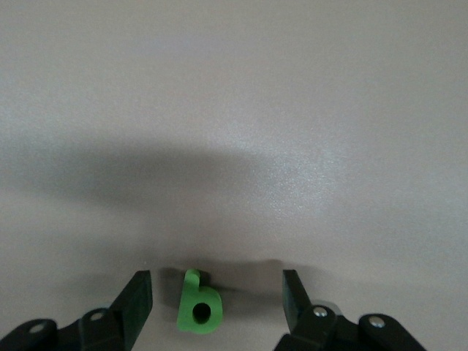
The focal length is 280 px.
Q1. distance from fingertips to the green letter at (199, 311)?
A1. 1.9 centimeters

